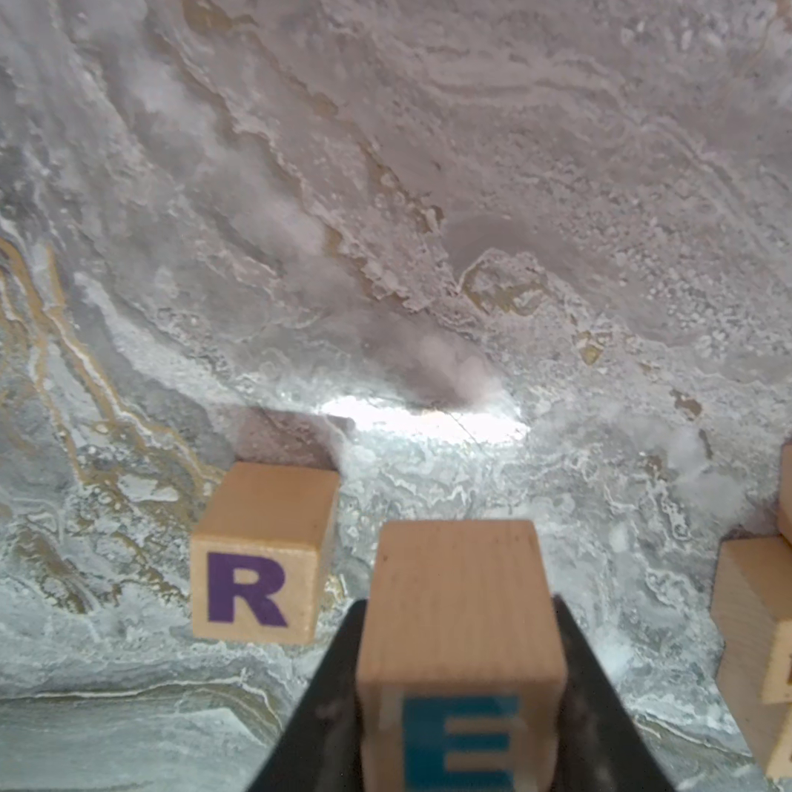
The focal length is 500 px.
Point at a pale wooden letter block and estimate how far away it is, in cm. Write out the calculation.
Pixel: (260, 540)
Edges: (190, 546), (330, 560)
Size in pixels = √((330 − 190)² + (560 − 546)²) = 141 px
Physical size ≈ 3.1 cm
Depth = focal length × physical size ÷ size in pixels = 500 × 3.1 ÷ 141 = 11.0 cm
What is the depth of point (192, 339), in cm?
12.9
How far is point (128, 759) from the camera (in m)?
0.176
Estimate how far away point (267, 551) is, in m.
0.115
